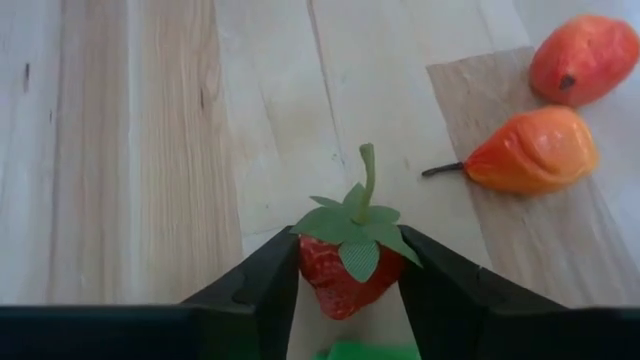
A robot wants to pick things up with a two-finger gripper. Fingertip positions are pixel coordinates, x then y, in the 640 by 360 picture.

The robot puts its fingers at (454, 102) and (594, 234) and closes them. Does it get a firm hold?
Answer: Yes

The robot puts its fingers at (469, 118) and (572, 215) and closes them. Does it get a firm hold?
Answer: Yes

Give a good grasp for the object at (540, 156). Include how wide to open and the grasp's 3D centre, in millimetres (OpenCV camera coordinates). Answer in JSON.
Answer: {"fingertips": [[470, 113], [567, 223]], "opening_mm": 50, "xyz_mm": [70, -6, 116]}

